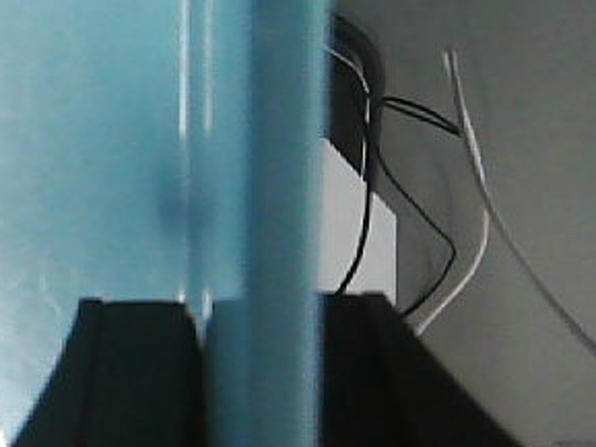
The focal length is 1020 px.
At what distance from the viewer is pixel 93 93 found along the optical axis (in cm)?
15.5

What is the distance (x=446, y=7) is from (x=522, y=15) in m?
0.074

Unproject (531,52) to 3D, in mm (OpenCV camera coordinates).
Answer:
(232, -171, 1021)

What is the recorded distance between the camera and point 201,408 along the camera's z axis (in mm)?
99

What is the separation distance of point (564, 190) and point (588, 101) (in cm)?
10.4

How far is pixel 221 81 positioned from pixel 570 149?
966 mm

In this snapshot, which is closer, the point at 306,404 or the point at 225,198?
the point at 306,404

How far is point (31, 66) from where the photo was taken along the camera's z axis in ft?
0.504

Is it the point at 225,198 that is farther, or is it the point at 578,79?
the point at 578,79

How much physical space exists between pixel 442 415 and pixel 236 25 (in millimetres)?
55

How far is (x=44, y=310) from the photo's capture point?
0.163m

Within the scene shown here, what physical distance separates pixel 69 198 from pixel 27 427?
0.069 meters

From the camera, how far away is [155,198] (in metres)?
0.158

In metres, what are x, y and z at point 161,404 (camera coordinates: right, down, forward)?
(-0.013, 0.017, 0.096)

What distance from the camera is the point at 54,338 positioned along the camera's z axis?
0.164 meters

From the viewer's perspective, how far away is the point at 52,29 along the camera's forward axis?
0.503 ft

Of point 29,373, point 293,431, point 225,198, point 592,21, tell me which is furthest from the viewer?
point 592,21

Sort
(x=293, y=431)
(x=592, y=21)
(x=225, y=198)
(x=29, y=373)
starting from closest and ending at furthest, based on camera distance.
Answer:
(x=293, y=431), (x=225, y=198), (x=29, y=373), (x=592, y=21)

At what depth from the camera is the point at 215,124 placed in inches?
5.30

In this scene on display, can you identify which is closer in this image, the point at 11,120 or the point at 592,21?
the point at 11,120

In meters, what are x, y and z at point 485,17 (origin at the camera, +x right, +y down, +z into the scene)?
(0.187, -0.205, 1.011)

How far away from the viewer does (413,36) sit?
1.031 m

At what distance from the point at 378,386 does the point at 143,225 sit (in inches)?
2.79
